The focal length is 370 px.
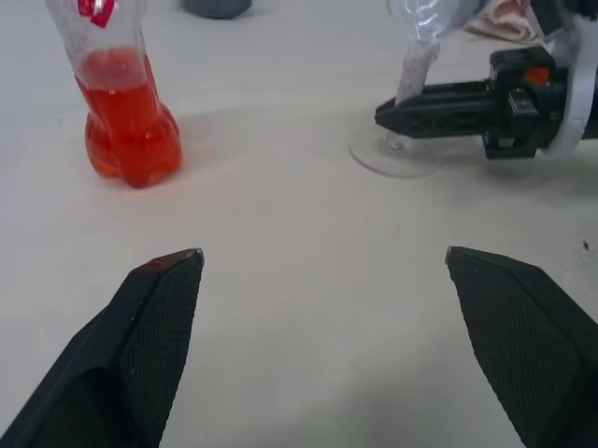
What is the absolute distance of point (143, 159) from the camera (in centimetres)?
22.5

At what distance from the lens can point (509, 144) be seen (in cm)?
23.4

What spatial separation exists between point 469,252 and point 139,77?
0.195m

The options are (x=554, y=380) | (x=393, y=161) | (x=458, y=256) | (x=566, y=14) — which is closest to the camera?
(x=554, y=380)

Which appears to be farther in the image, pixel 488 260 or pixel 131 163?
pixel 131 163

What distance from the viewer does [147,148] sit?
224 mm

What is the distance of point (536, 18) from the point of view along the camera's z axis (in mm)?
200

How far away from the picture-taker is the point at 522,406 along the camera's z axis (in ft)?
0.232

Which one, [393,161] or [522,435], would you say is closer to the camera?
[522,435]

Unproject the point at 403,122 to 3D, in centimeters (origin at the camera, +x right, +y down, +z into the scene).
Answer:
(7.1, -7.1, 25.2)

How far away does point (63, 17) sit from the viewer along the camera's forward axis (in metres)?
0.177

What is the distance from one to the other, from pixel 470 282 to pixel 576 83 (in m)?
0.180

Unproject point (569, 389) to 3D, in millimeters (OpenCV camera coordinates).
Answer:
(44, 27, 60)

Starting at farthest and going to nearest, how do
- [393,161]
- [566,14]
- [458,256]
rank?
[393,161] > [566,14] > [458,256]

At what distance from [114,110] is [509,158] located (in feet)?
0.809

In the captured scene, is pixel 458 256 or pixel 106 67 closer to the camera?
pixel 458 256

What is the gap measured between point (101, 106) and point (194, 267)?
0.157m

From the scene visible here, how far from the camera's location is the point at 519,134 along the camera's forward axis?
223mm

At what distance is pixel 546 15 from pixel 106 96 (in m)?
0.244

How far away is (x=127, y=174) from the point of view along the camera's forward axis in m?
0.229

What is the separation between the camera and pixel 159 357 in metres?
0.071

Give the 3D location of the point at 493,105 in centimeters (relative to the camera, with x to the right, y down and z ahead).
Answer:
(12.1, -7.5, 22.6)

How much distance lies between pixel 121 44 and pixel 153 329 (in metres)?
0.179
